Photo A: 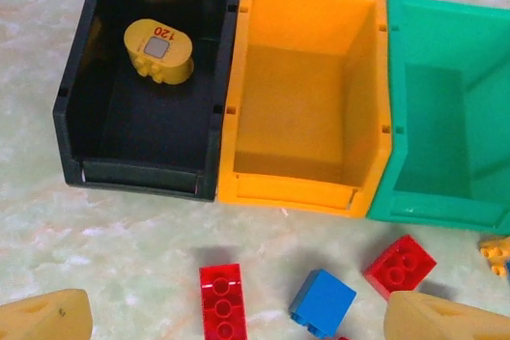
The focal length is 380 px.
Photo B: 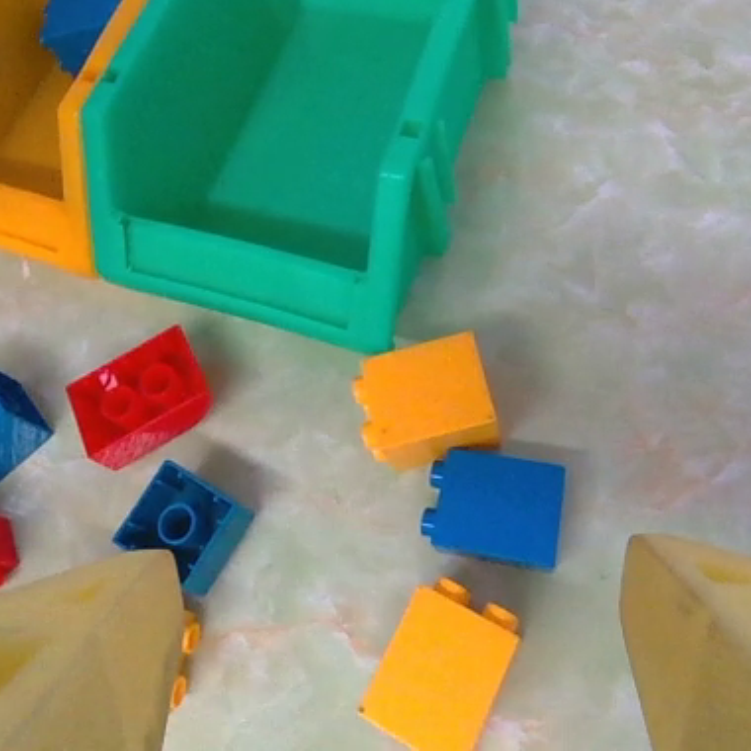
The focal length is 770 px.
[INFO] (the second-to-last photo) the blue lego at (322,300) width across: 4 centimeters
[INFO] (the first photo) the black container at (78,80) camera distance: 28 centimeters
